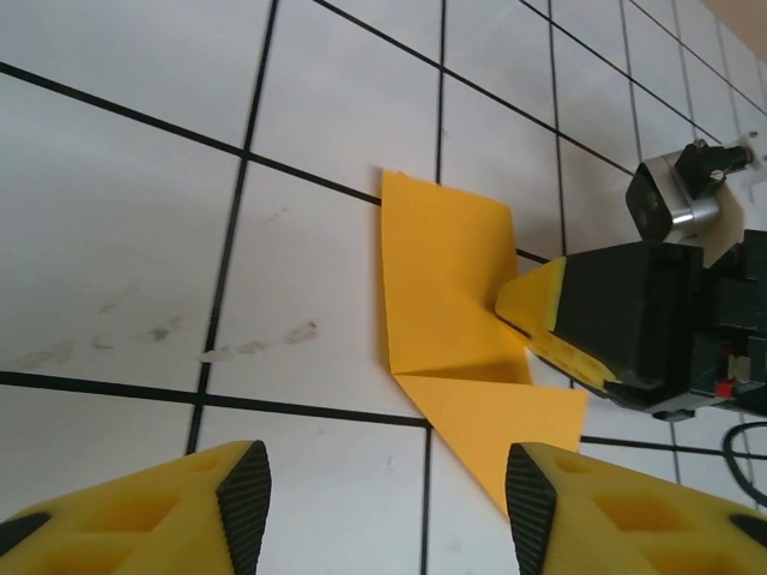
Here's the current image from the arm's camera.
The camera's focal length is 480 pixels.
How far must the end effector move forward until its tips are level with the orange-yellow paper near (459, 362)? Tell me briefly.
0.120 metres from the fingertips.
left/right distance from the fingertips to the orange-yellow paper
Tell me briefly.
From here, 0.035 metres to the right.
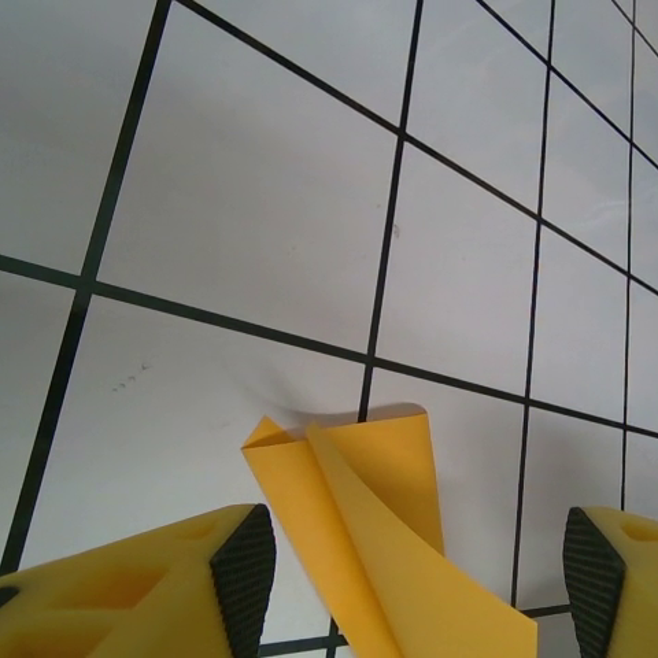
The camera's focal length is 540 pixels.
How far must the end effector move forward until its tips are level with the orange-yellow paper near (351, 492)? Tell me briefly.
0.069 metres from the fingertips.
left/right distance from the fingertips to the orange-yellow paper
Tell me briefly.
From here, 0.022 metres to the left.
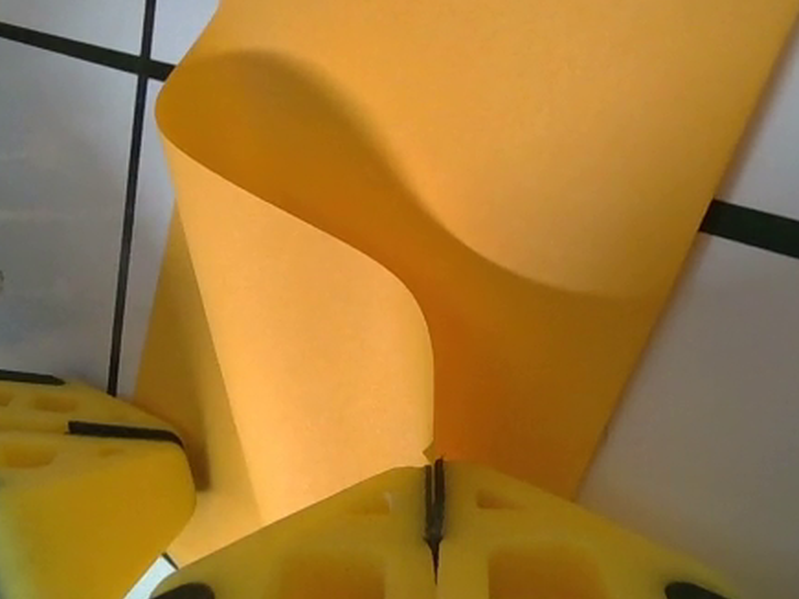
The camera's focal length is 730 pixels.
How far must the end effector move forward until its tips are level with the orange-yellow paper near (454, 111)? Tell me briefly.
0.032 metres from the fingertips.
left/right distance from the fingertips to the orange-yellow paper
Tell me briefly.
From here, 0.003 metres to the right.
